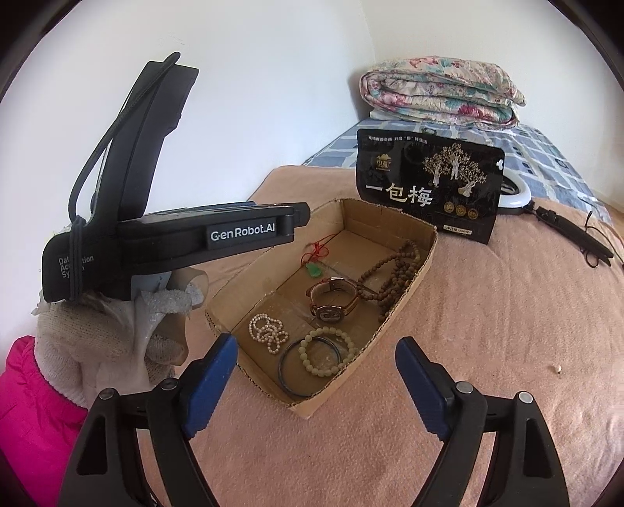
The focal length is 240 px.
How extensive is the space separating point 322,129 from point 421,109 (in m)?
0.47

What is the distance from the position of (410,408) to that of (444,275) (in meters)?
0.18

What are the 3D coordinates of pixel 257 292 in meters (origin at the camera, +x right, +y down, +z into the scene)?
(-0.076, 0.029, 0.316)

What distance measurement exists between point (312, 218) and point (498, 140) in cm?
88.3

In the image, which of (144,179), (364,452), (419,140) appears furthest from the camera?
(419,140)

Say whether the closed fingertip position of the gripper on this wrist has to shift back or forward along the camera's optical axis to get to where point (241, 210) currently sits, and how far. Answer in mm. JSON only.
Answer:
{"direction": "back", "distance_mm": 28}

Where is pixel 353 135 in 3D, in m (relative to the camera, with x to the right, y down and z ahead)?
(0.155, -0.529, 0.820)

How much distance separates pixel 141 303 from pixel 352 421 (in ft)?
0.69

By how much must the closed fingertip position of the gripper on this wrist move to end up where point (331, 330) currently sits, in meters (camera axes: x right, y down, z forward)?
(0.019, 0.032, 0.137)

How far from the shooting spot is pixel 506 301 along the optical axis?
0.770 feet

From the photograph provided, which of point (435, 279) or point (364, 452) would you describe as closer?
point (364, 452)

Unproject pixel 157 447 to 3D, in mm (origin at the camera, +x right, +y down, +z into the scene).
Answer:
(-44, 49, 42)

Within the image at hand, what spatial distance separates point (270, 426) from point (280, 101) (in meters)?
0.73

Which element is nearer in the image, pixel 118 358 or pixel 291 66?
pixel 118 358

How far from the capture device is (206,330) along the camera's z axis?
319 mm

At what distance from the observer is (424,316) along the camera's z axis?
0.26m

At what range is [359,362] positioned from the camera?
0.22 meters

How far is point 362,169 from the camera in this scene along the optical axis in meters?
0.37

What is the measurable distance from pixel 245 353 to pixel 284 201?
0.35 m

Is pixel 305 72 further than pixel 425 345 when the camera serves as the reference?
Yes

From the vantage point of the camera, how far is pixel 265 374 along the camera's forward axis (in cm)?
25.0

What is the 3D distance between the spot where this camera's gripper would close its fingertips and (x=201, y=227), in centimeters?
8.2

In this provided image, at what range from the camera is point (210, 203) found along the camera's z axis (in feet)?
1.57

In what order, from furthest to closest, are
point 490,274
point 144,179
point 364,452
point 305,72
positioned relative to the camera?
point 305,72 → point 490,274 → point 364,452 → point 144,179

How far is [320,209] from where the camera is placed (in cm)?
34.5

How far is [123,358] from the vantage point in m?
0.09

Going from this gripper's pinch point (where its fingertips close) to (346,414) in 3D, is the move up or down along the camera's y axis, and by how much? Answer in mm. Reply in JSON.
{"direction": "down", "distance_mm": 107}
